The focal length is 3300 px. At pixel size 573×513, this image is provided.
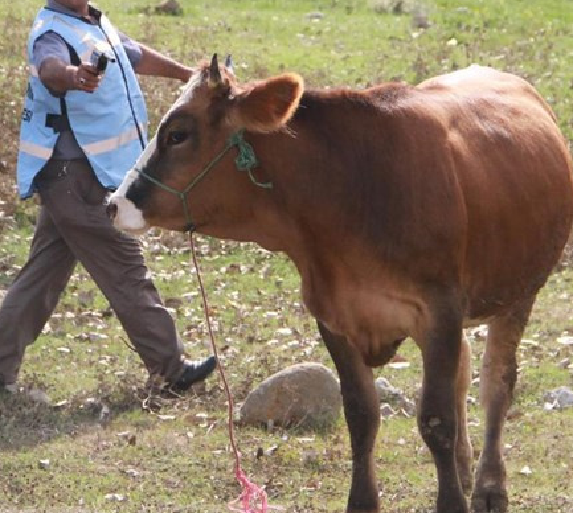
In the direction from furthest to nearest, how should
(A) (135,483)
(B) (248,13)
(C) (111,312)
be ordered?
(B) (248,13), (C) (111,312), (A) (135,483)

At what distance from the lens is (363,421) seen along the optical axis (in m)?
15.0

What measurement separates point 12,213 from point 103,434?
1007 centimetres

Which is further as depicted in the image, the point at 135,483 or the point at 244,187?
the point at 135,483

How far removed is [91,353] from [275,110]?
27.0 ft

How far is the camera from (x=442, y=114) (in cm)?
1479

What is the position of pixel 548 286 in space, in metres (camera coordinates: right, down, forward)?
(2.04, 0.23, 25.69)

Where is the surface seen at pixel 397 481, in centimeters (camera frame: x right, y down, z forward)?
(56, 114, 1666)

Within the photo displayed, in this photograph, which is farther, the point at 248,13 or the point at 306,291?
the point at 248,13

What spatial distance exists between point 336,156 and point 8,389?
19.5ft

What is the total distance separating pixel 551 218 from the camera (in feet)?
52.9

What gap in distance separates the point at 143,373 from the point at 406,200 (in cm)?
702

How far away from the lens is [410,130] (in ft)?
46.6

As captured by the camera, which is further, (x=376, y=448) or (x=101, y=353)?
(x=101, y=353)

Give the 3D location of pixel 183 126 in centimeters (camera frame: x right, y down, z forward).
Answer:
(-44, -56, 1413)

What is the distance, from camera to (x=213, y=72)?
13911 mm

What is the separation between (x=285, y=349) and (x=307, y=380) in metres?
3.27

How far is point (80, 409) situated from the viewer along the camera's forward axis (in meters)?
19.3

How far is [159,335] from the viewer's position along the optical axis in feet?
63.6

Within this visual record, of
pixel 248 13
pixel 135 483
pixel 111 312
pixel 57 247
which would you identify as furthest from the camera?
pixel 248 13

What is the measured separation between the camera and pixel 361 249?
1392 cm

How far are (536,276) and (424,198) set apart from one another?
2295 mm

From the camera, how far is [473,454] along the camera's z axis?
55.7 ft
